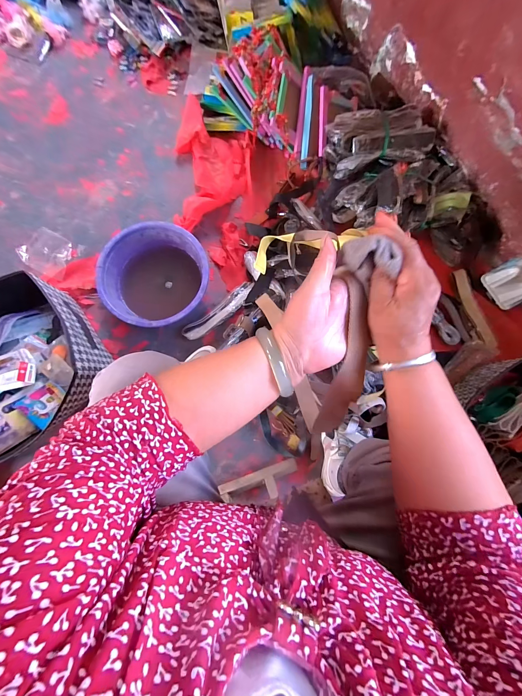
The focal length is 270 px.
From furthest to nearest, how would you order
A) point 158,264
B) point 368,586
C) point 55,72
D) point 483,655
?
point 55,72 > point 158,264 > point 368,586 > point 483,655

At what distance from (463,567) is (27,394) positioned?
90.6cm

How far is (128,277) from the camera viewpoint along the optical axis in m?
0.769

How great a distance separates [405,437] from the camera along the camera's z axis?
0.917 ft

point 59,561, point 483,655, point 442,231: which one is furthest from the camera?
point 442,231

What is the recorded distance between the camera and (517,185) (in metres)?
0.757

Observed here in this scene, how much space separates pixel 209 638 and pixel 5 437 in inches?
32.36

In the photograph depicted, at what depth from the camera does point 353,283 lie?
0.269 m

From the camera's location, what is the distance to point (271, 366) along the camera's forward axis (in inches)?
10.25

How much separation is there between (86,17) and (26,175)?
67.1 centimetres

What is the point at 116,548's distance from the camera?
18.1cm

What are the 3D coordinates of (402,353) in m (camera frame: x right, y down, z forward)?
(0.136, 0.005, 0.263)

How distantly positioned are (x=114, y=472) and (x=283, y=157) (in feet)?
3.505

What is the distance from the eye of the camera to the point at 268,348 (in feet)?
0.871

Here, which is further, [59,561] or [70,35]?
[70,35]

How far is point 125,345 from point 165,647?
2.604 ft

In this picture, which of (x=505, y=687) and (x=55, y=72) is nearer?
(x=505, y=687)

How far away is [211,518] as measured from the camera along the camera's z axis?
0.259 meters

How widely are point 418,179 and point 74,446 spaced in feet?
3.259

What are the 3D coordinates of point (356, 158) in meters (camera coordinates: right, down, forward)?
(0.273, -0.542, 0.780)

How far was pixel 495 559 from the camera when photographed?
0.744 feet

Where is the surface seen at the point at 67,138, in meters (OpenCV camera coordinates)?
(-0.658, -0.712, 0.929)

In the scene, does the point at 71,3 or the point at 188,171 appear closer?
the point at 188,171
